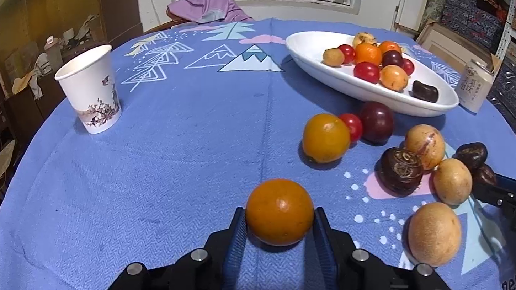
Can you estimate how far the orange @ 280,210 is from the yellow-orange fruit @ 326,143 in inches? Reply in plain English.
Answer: Going straight from the yellow-orange fruit @ 326,143 to the orange @ 280,210 covers 2.7 in.
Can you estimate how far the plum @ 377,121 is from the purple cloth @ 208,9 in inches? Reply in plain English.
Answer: Going straight from the purple cloth @ 208,9 to the plum @ 377,121 covers 40.0 in.
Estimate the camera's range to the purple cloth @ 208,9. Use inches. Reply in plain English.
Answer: The purple cloth @ 208,9 has a depth from the camera of 32.0 in.
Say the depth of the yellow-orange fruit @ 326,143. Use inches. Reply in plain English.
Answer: The yellow-orange fruit @ 326,143 sits 5.9 in from the camera.
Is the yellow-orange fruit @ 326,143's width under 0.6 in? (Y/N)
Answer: N
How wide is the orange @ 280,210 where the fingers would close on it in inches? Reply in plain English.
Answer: A grasp on the orange @ 280,210 requires a jaw opening of about 1.4 in.
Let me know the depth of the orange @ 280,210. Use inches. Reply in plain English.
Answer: Seen from the camera, the orange @ 280,210 lies at a depth of 4.1 in.
